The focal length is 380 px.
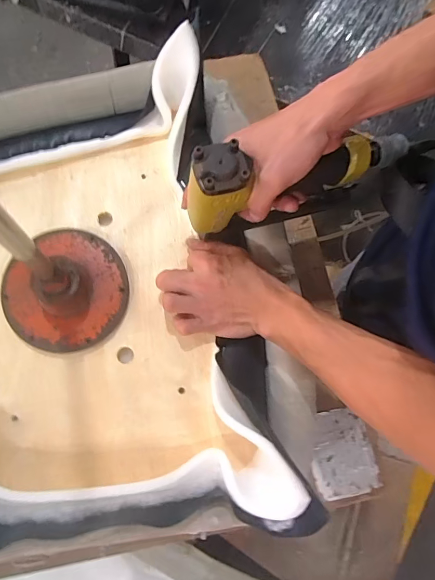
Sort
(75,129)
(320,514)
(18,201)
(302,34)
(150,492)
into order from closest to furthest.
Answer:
(320,514) → (150,492) → (18,201) → (75,129) → (302,34)

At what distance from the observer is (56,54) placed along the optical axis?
1704mm

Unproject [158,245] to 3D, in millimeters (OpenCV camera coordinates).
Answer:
(-76, -51, 461)

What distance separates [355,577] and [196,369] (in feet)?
3.96

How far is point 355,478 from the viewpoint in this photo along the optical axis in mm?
479

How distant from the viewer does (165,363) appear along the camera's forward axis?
0.43 metres

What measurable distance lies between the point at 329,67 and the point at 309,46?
2.87 inches

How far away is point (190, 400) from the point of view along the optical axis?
16.75 inches

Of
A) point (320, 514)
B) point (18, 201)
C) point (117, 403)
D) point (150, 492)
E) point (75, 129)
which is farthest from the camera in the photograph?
point (75, 129)

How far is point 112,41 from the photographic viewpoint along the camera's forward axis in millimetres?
971

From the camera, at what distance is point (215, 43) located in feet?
3.19

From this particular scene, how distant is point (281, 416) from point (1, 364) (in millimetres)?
315

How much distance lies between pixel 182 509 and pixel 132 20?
1066mm

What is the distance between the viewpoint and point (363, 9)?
3.408 feet

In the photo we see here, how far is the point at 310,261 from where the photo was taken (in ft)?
1.76

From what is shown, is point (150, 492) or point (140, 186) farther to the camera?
point (140, 186)

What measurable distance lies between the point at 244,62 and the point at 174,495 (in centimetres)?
59.8

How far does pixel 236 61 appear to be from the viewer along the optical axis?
603mm

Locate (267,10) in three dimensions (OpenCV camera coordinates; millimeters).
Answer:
(109, -676, 1008)

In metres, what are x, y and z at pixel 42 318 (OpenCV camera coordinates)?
(-0.201, 0.034, 0.408)

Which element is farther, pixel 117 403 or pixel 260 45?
pixel 260 45

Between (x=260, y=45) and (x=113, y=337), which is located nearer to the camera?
(x=113, y=337)

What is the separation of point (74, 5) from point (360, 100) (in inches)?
36.66
